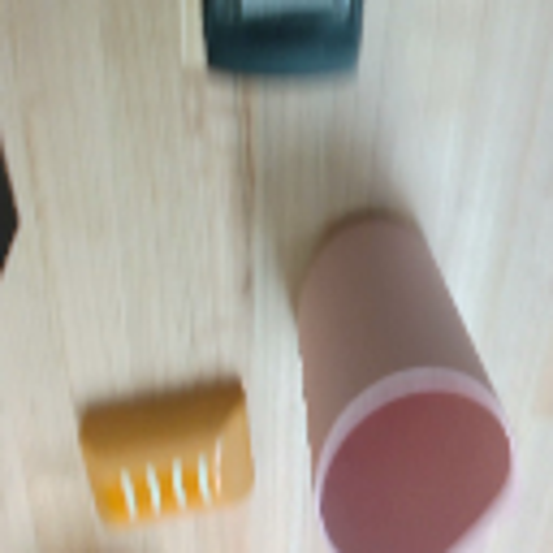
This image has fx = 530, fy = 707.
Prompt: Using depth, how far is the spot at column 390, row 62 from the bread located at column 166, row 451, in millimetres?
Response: 190

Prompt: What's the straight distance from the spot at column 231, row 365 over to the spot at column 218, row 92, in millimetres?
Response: 115

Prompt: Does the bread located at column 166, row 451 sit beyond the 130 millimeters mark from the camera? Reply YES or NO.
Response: YES.

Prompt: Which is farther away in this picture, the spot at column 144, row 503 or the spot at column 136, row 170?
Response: spot at column 144, row 503

